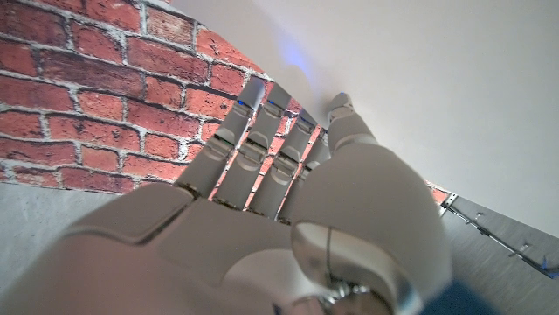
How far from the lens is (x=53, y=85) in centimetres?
44.1

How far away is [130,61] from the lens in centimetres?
46.3

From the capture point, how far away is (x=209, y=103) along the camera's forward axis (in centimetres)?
52.5

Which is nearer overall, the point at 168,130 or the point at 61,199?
the point at 168,130

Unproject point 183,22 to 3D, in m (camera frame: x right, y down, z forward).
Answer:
(-0.230, -0.305, 0.454)

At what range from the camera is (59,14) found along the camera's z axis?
1.297 feet

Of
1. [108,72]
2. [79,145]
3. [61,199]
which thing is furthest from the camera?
[61,199]

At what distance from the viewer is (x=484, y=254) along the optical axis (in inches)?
58.46

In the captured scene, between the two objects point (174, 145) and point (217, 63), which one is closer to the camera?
point (217, 63)

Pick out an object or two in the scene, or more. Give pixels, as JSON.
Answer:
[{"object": "sheet", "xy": [437, 87]}]

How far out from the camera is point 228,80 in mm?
513

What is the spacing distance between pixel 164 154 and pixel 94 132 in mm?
167

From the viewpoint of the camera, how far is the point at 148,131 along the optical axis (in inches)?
20.79

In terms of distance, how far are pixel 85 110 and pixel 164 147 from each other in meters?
0.186

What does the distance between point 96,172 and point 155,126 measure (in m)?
0.215

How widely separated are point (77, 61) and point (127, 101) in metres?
0.109

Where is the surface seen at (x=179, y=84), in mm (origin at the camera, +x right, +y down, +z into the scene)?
(-263, -188, 498)

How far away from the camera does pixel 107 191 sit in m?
0.575
